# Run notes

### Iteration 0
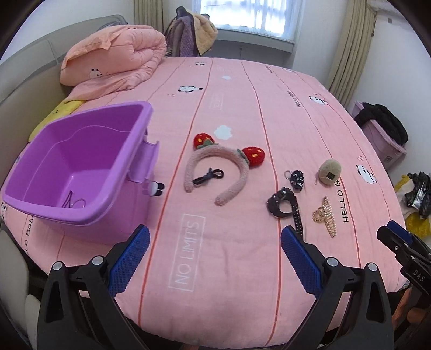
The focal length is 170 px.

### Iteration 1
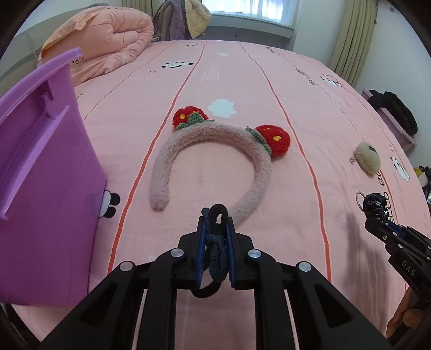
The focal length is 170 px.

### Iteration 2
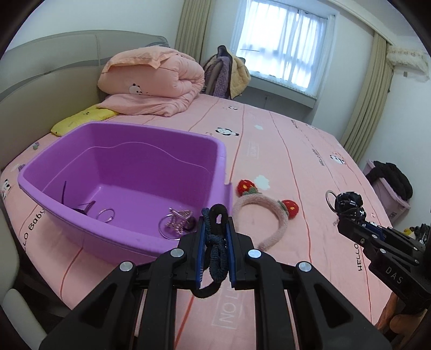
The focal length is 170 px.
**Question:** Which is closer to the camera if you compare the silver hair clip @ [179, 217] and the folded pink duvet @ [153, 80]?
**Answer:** silver hair clip

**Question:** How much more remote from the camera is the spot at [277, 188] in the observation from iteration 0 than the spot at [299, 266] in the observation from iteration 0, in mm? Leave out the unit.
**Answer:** 309

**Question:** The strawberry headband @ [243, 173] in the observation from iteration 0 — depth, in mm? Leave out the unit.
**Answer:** 379

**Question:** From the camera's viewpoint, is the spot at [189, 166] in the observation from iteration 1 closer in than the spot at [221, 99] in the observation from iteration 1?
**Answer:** Yes.

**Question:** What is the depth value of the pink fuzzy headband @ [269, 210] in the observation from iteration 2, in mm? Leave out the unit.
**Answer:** 445

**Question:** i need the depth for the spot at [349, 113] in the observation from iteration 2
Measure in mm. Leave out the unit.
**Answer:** 1742

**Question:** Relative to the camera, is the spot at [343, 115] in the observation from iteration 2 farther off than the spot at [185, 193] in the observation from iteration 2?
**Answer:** Yes.

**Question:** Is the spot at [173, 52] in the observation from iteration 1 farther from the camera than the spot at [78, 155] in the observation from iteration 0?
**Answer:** Yes.

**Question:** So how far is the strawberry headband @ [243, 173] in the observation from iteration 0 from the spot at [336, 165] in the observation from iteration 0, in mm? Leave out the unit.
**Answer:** 262

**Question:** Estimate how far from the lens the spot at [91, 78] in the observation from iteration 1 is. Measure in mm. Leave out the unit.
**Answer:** 529

